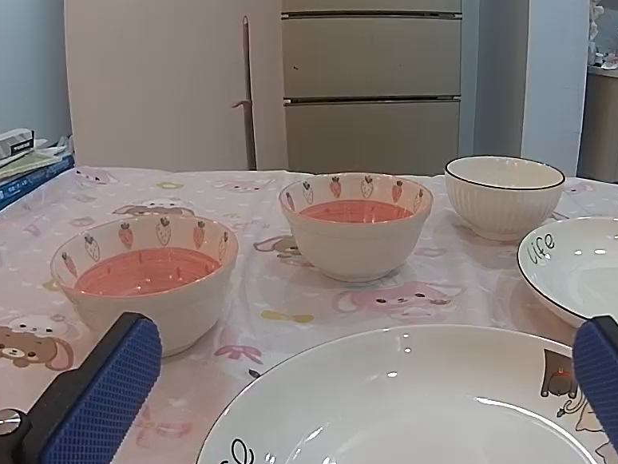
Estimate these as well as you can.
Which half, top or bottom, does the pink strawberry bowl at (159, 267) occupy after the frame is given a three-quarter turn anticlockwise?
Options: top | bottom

top

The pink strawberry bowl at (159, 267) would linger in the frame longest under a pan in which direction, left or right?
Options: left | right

left

